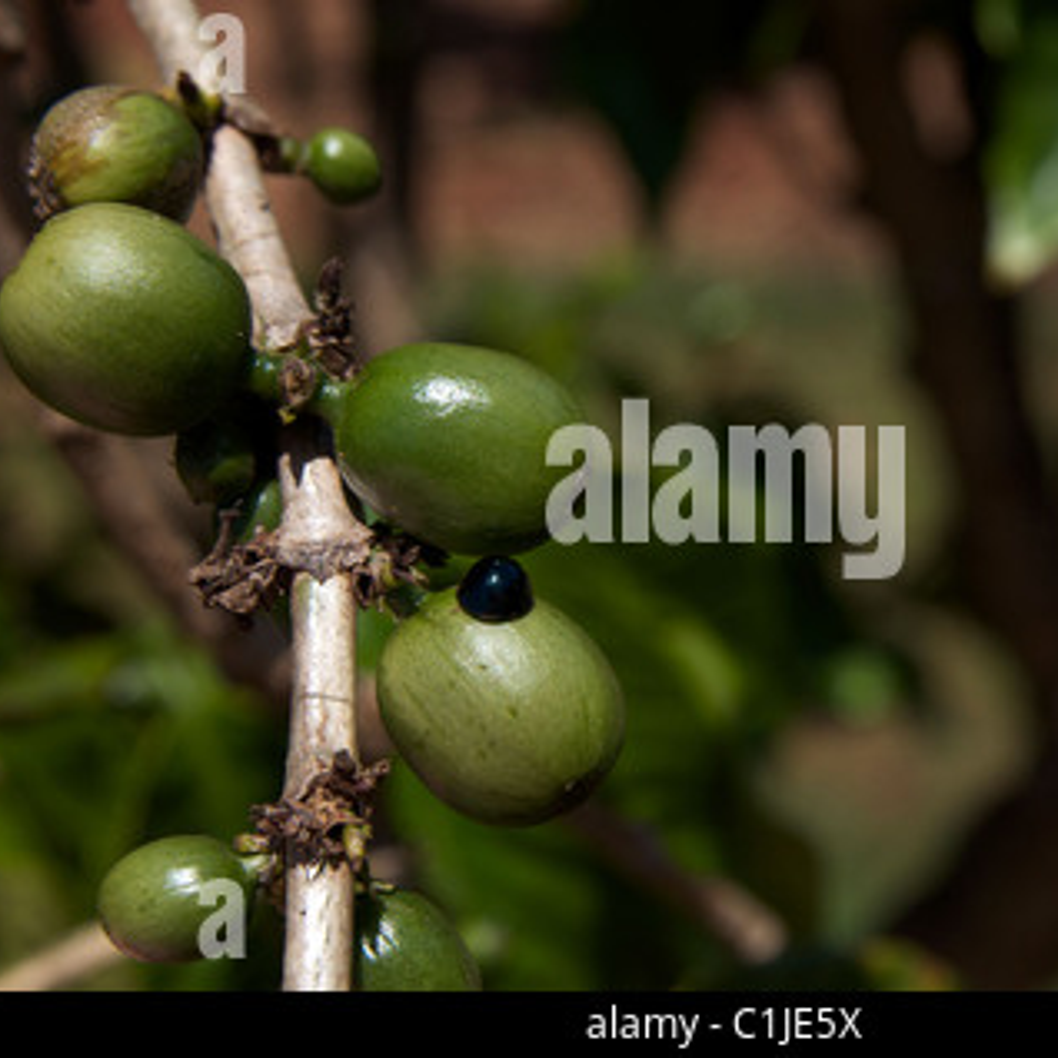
the unripe coffee cherry near column 124, row 321 depth (from camera)	171 mm
the unripe coffee cherry near column 124, row 321 width	15 mm
